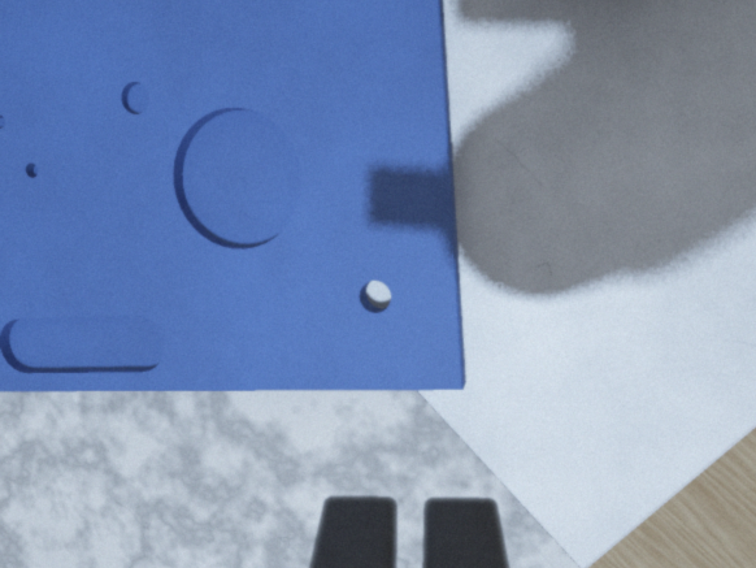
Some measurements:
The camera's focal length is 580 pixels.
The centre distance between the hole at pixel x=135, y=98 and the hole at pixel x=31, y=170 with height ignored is 5.2 centimetres.
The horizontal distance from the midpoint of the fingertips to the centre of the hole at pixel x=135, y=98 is 14.6 centimetres.
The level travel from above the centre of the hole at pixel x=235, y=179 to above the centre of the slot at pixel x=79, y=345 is 9.3 centimetres.
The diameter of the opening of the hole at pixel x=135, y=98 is 1.1 centimetres.
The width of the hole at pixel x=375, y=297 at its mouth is 1.1 centimetres.
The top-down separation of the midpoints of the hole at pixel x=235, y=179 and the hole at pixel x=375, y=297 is 6.3 centimetres.
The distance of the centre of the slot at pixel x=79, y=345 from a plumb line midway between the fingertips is 15.6 centimetres.
